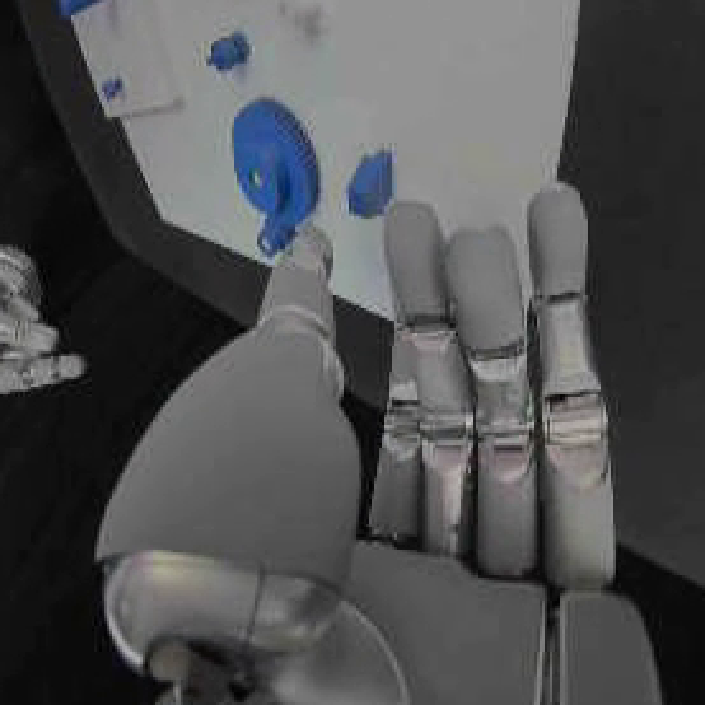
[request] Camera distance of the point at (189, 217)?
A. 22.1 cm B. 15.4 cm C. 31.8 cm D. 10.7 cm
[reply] C
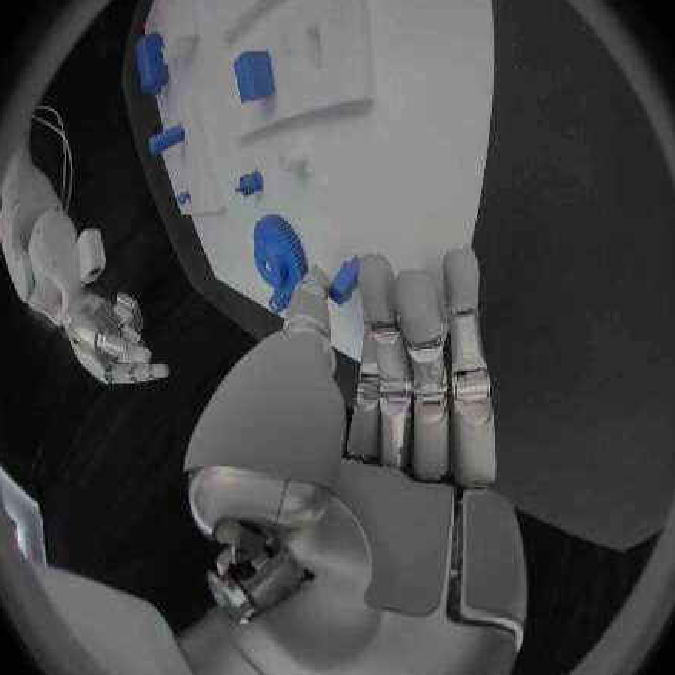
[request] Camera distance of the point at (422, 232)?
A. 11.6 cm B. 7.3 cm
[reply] A
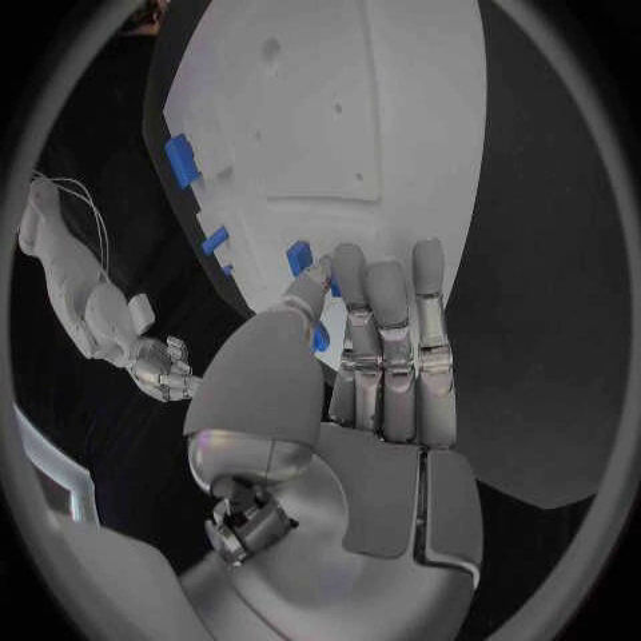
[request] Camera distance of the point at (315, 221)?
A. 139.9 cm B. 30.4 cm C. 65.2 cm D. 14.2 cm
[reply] D
